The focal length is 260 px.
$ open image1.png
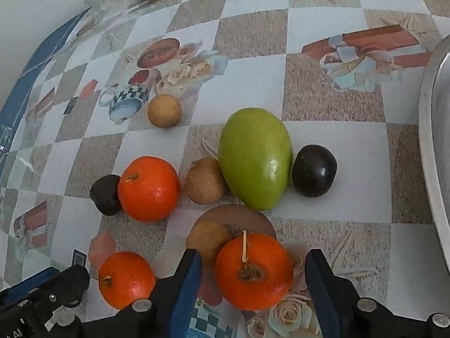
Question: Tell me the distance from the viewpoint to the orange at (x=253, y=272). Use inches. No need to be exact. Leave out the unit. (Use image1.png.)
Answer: 4

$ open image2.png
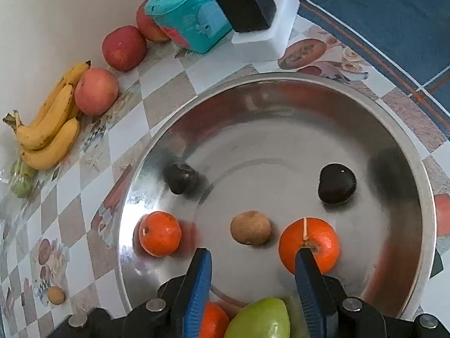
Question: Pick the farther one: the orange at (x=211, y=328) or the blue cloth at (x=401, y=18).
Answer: blue cloth

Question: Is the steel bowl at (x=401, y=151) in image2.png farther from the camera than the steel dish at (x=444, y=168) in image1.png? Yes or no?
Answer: yes

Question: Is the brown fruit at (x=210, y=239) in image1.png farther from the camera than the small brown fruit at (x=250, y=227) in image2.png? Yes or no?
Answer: no

